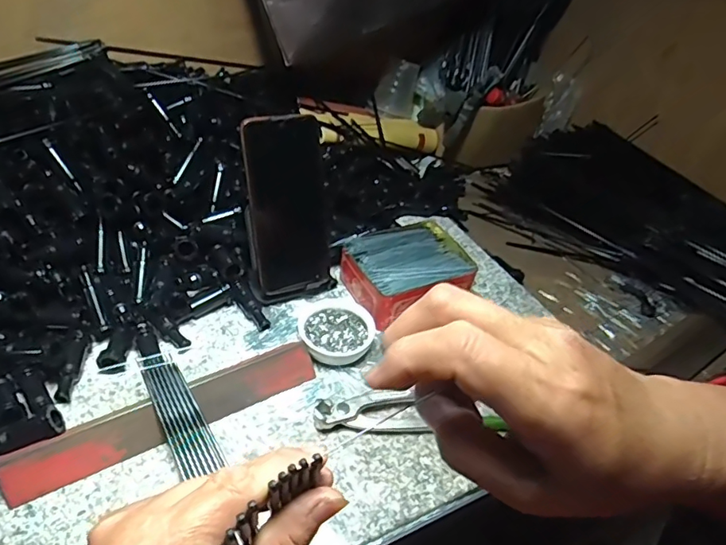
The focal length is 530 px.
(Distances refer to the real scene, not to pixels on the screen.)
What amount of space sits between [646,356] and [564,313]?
9.9cm

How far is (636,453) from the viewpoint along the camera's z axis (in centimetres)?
18.9

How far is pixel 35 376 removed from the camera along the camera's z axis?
1.433ft

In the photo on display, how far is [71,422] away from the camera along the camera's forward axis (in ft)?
1.386

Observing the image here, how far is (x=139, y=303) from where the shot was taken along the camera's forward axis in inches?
20.37

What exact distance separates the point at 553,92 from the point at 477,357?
2.738 ft

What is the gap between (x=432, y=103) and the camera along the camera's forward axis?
0.803 meters

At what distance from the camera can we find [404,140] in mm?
809

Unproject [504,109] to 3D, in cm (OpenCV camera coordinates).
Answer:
(20.6, -23.5, 82.1)

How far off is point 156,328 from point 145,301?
0.029 meters

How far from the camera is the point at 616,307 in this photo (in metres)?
0.661

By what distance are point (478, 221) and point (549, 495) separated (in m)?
0.611

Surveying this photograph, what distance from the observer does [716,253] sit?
66.4 centimetres

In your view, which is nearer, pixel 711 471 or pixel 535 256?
pixel 711 471

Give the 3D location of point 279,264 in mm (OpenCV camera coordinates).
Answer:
(-88, -6, 544)

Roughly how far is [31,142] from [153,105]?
13.4cm

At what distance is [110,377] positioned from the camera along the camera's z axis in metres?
0.461

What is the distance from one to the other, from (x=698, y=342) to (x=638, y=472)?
51.8 cm

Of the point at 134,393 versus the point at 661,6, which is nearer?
the point at 134,393

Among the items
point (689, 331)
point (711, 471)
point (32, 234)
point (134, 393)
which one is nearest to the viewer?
point (711, 471)

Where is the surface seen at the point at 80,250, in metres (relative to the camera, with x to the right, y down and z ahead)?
(-0.283, -0.020, 0.518)

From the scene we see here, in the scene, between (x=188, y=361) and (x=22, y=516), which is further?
(x=188, y=361)

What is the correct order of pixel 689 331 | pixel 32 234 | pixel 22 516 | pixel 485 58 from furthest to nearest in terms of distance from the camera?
pixel 485 58, pixel 689 331, pixel 32 234, pixel 22 516
